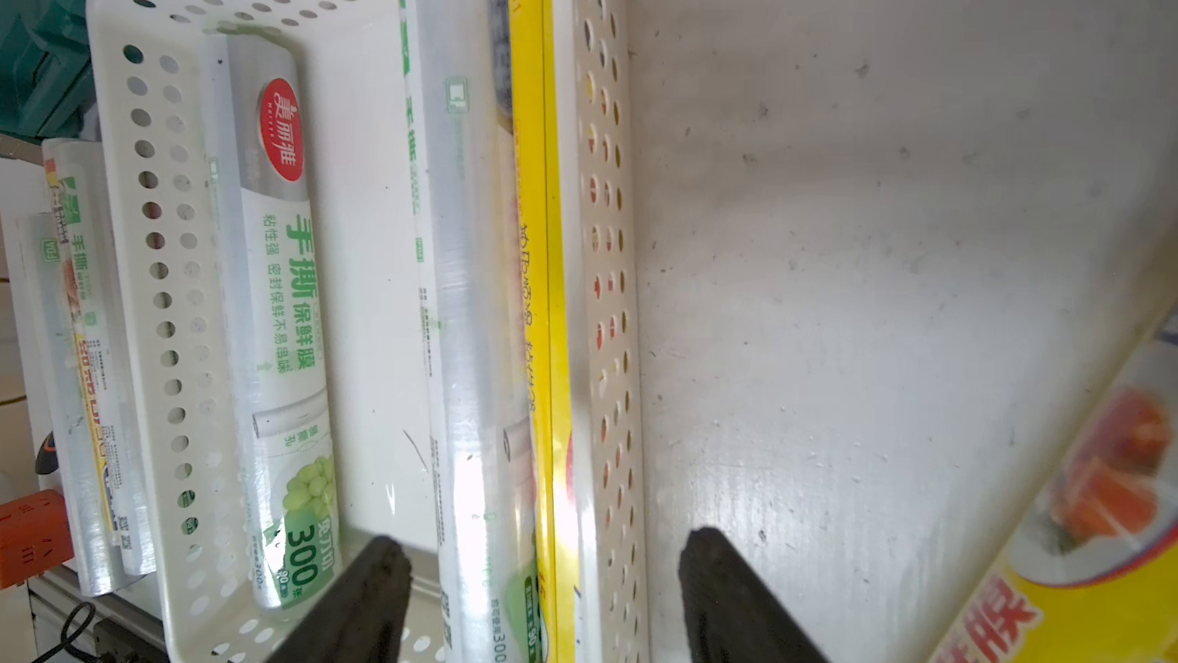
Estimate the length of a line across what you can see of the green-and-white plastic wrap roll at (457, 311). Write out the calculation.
Physical span ≈ 4.2 cm
Endpoints: (422, 314), (522, 308)
Apparent span = sqrt((522 - 422)^2 + (314 - 308)^2) = 100 px
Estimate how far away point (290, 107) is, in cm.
25.1
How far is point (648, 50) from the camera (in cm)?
18.2
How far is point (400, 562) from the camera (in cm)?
9.4
